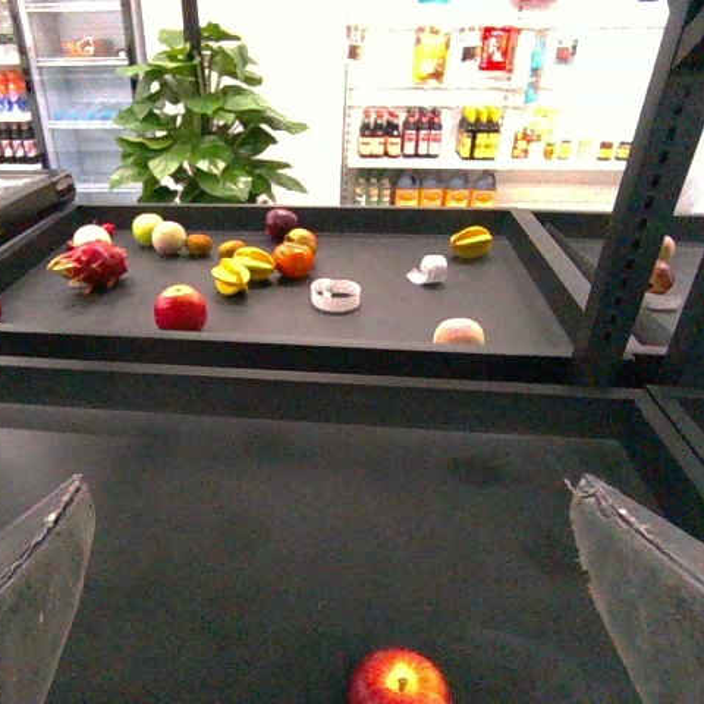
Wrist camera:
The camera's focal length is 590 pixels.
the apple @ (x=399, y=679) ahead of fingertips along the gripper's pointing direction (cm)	18
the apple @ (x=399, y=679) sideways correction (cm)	right 9
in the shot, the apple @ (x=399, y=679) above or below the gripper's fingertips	below
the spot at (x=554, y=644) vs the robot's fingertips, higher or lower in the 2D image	lower
